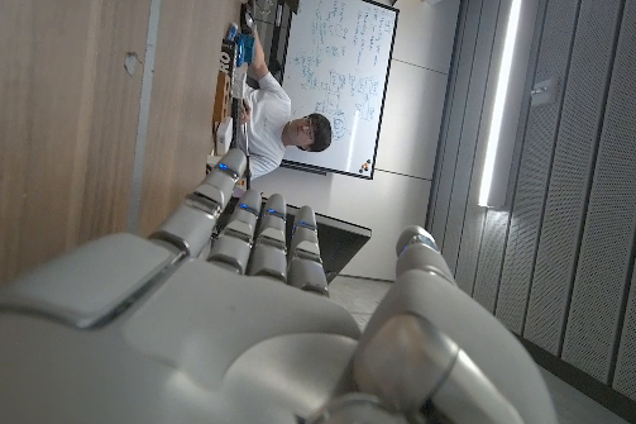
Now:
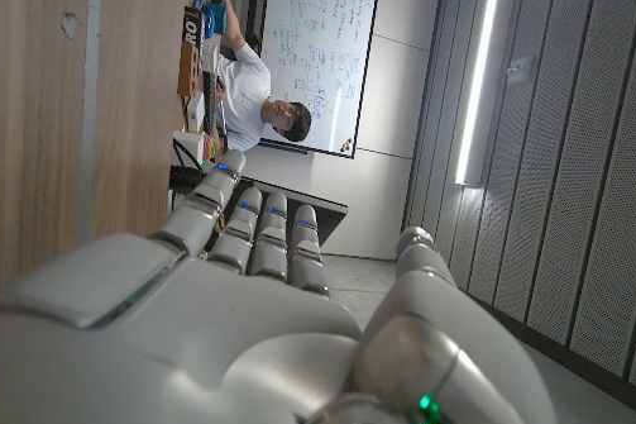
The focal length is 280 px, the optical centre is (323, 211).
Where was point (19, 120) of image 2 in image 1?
[84, 155]
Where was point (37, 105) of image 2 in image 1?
[99, 140]
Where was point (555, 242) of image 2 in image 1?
[590, 269]
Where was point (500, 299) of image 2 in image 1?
[530, 329]
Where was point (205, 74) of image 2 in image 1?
[234, 100]
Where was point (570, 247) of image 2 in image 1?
[608, 275]
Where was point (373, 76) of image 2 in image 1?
[392, 99]
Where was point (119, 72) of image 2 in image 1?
[167, 104]
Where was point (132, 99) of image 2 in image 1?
[175, 128]
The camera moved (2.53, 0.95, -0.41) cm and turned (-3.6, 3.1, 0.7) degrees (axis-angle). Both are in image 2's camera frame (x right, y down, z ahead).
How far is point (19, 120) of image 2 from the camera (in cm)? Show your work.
Match in image 1: (84, 155)
Lens distortion: small, but non-square pixels can throw off triangulation
Depth ≈ 17.8 cm
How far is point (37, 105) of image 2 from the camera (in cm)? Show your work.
Match in image 1: (99, 140)
Lens distortion: small, but non-square pixels can throw off triangulation
Depth ≈ 19.1 cm
